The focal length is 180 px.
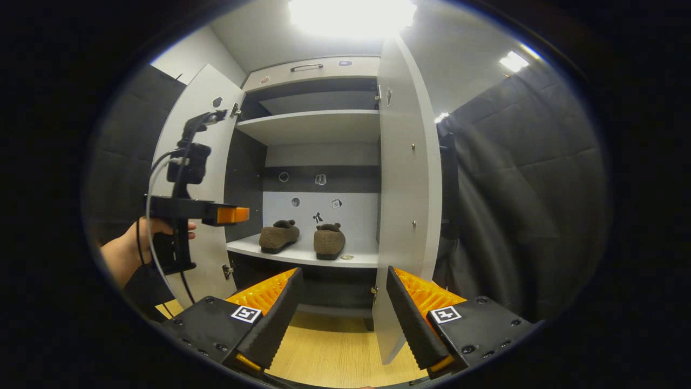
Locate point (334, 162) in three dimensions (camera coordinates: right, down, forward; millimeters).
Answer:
(-47, -165, 682)

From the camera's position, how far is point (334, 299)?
0.464 meters

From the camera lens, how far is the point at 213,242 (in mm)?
358

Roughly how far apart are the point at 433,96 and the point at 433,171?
1749mm

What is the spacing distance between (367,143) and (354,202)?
0.922 feet

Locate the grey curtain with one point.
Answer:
(513, 189)

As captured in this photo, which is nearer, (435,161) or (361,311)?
(435,161)

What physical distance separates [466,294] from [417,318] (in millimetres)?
1166

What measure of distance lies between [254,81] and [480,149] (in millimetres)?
1208

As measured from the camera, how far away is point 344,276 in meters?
0.633

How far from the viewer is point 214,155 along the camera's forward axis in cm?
36.4

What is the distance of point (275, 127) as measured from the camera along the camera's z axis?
501 millimetres

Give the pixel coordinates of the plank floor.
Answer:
[334, 351]

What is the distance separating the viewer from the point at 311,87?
1.537ft

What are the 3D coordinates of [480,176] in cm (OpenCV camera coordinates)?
(79.1, -14.7, 78.4)

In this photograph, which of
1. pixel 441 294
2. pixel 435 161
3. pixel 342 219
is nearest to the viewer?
pixel 441 294

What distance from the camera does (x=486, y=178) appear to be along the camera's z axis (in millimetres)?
738

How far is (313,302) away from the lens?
0.432m

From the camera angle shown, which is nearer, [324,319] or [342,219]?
[324,319]
